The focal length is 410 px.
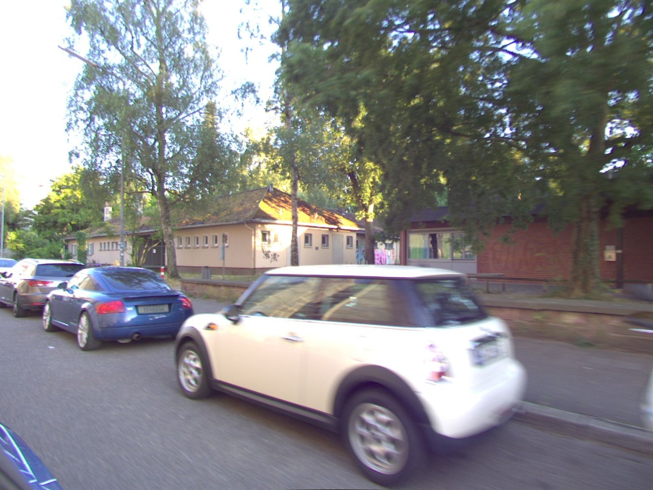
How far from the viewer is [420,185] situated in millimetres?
9528

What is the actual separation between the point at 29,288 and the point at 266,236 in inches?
599

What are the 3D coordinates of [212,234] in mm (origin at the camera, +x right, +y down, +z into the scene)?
(-7553, -682, 27199)

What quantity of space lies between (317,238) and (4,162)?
167ft

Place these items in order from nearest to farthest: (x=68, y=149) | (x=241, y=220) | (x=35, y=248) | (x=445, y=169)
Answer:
(x=445, y=169) < (x=68, y=149) < (x=241, y=220) < (x=35, y=248)

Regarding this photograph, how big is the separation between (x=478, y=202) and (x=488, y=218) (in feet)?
3.19

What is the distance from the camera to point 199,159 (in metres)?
15.8

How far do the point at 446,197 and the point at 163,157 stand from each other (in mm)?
10294

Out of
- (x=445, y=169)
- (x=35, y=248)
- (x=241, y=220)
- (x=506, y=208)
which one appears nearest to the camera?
(x=445, y=169)

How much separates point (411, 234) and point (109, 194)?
52.0 ft

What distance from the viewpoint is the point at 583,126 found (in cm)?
480

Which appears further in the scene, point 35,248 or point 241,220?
point 35,248

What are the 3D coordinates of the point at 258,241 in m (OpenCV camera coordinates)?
(-3.98, -0.21, 24.05)

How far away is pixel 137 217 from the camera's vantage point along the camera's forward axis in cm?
2248

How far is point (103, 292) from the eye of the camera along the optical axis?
6776 mm

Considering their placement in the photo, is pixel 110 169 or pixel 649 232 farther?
pixel 110 169

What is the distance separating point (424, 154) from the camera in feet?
26.8

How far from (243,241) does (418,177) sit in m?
17.4

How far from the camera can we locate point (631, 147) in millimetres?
7301

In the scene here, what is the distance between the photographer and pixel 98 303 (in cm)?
651

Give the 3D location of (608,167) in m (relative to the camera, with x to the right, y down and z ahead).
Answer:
(4.86, -1.31, 6.87)

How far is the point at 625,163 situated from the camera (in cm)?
648

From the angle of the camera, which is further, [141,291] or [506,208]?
[506,208]
